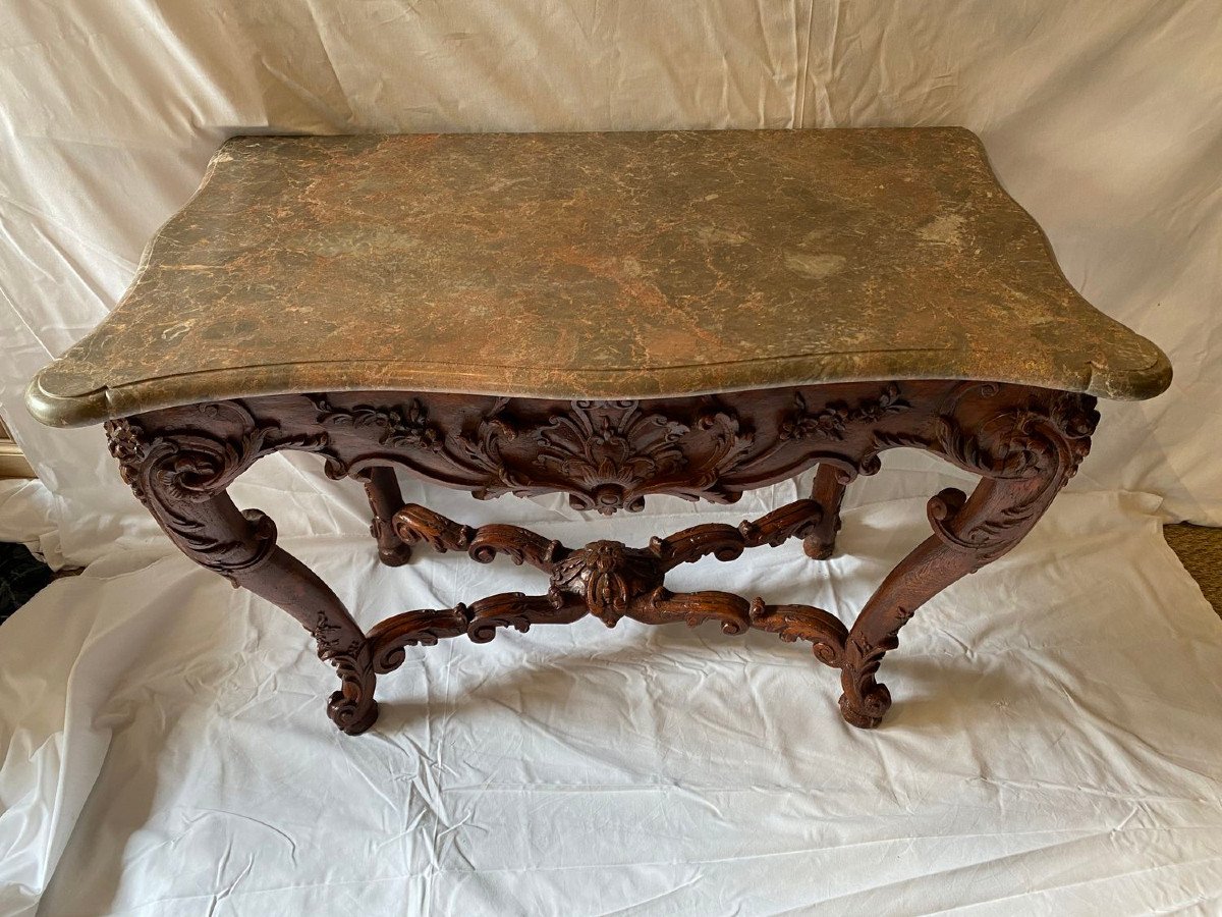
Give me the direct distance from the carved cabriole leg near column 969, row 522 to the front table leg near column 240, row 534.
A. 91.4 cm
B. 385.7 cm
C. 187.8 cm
A
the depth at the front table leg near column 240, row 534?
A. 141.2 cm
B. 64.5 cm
A
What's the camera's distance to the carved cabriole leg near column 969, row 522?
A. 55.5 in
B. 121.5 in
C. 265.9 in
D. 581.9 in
A
